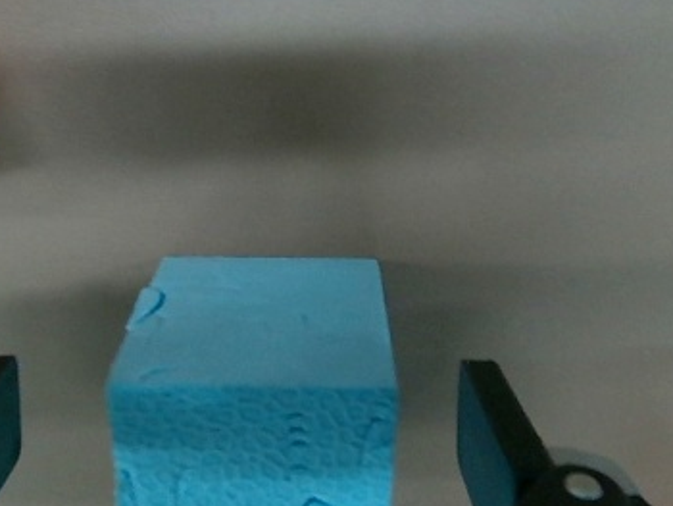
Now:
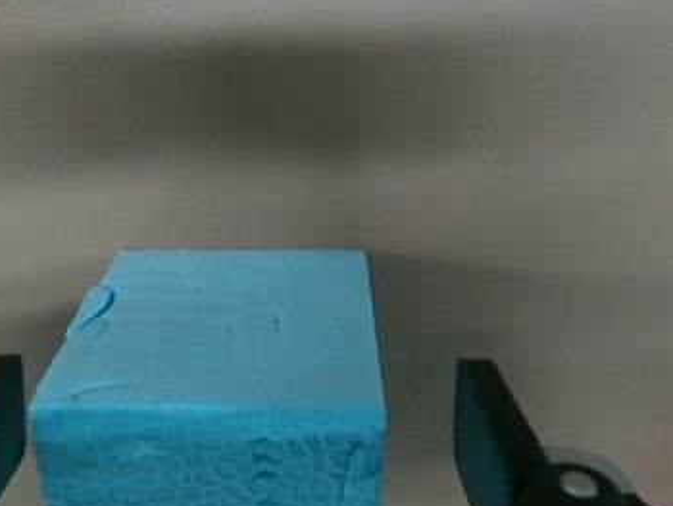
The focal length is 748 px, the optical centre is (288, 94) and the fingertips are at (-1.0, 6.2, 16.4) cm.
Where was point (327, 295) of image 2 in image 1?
[346, 296]
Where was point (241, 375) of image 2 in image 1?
[276, 362]
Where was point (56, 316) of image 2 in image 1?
[107, 313]
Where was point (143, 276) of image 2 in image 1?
[186, 279]
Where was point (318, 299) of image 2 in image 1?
[338, 300]
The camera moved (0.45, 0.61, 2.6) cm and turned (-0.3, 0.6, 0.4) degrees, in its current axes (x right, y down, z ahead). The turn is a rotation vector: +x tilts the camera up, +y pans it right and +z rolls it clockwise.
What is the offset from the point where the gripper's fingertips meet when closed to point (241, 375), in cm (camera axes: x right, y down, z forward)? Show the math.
Same point in image 1: (276, 362)
Lens distortion: small
Corrected for the turn = (276, 362) rotated by (0.3, -0.6, -0.4) degrees = (270, 358)
Disparity in x = 270 - 241 = 29 px
Pixels from centre = 270 - 288 = -18 px
Depth = (focal length * move right - pixels from centre * move ahead) / disparity = (748 * 0.45 - (-18) * 2.6) / 29 = (336.6 - (-46.8)) / 29 = 383.4 / 29 = 13.2 cm
Right of the camera = (x - centre x) * depth / focal length = (241 - 288) * 13.2 / 748 = -0.8 cm
Down from the camera = (y - centre y) * depth / focal length = (375 - 94) * 13.2 / 748 = 5.0 cm
From the fingertips = (right, down, depth) - fingertips = (-0.8, 5.0, 13.2) - (-1.0, 6.2, 16.4) = (0.2, -1.2, -3.2) cm
Between the fingers? maybe
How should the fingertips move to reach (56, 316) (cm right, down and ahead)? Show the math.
Same point in image 1: (107, 313)
Lens distortion: small
Corrected for the turn = (107, 313) rotated by (0.3, -0.6, -0.4) degrees = (100, 311)
Disparity in x = 100 - 56 = 44 px
Pixels from centre = 100 - 288 = -188 px
Depth = (focal length * move right - pixels from centre * move ahead) / disparity = (748 * 0.45 - (-188) * 2.6) / 44 = (336.6 - (-488.8)) / 44 = 825.4 / 44 = 18.8 cm
Right of the camera = (x - centre x) * depth / focal length = (56 - 288) * 18.8 / 748 = -5.8 cm
Down from the camera = (y - centre y) * depth / focal length = (316 - 94) * 18.8 / 748 = 5.6 cm
From the fingertips = (right, down, depth) - fingertips = (-5.8, 5.6, 18.8) - (-1.0, 6.2, 16.4) = (-4.8, -0.6, 2.4) cm
Between the fingers? no
